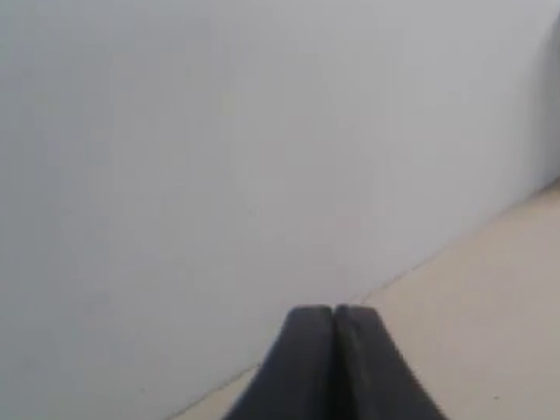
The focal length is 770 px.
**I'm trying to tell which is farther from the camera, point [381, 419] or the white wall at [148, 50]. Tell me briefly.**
The white wall at [148, 50], I'd say.

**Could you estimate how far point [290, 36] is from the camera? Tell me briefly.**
It's 704 mm away.

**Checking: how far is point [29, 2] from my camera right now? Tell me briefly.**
568 mm.

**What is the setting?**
It looks like a bare, smooth beige surface running along a plain pale wall.

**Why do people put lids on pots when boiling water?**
A lid traps heat and steam, so the water boils sooner.

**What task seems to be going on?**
No clear task can be seen, as the gripper isn't holding or reaching for any visible object.

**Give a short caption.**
A dark gripper in front of a plain pale wall and a bare beige surface.

